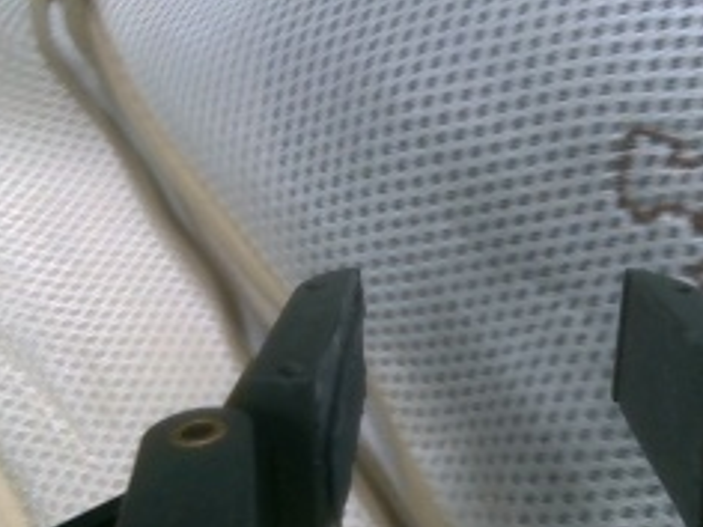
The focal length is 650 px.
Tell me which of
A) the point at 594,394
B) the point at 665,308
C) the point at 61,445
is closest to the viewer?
the point at 665,308

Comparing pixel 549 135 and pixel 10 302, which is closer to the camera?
pixel 549 135

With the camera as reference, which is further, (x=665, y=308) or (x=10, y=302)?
(x=10, y=302)

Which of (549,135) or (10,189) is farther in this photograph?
(10,189)

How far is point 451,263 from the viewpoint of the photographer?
6.08 inches

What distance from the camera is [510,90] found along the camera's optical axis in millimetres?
146

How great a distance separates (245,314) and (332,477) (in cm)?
11.6

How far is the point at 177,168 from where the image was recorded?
201 millimetres

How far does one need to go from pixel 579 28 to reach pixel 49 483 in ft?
0.57

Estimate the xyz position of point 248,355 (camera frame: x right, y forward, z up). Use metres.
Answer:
(-0.028, 0.185, -0.026)

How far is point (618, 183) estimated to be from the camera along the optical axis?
0.453 ft

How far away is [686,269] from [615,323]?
0.02m

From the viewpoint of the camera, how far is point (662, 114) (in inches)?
5.34

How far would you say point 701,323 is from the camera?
78 mm

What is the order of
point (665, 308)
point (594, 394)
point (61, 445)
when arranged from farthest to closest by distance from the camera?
point (61, 445) → point (594, 394) → point (665, 308)

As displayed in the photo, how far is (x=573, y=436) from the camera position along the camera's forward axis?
0.409ft

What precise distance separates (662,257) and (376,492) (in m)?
0.09

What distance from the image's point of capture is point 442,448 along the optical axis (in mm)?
154

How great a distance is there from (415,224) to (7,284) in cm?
12.4

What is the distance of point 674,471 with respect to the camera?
0.257 feet

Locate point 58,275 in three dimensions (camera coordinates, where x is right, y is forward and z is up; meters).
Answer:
(-0.085, 0.201, -0.004)

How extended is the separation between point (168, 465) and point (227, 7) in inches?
6.33

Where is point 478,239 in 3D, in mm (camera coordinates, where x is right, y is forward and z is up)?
(30, 151, 6)
